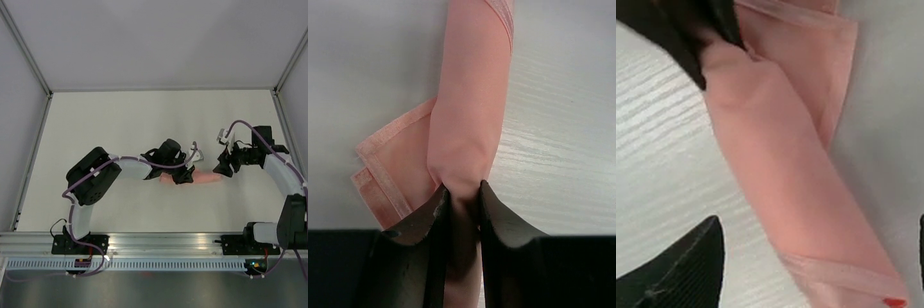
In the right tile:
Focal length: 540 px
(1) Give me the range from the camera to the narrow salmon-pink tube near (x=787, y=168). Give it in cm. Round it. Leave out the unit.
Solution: 22
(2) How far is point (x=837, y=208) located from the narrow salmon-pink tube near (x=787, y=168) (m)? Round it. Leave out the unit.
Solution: 0.03
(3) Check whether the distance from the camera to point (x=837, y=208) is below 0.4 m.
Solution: Yes
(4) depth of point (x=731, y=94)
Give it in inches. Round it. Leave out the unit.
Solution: 9
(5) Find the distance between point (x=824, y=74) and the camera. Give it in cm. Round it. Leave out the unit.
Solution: 25
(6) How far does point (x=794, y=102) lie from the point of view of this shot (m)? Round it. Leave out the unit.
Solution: 0.24
